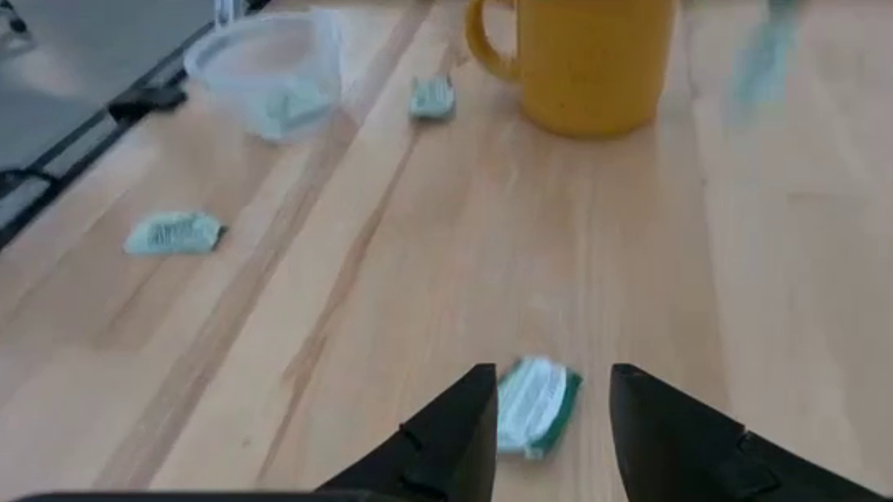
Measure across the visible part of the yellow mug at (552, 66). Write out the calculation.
Real span ≈ 12.3 cm
Edge pixels: (484, 66), (664, 66)
Span in pixels = 664 - 484 = 180 px
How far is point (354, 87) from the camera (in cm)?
42.3
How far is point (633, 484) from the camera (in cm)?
9.2
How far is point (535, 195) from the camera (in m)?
0.320
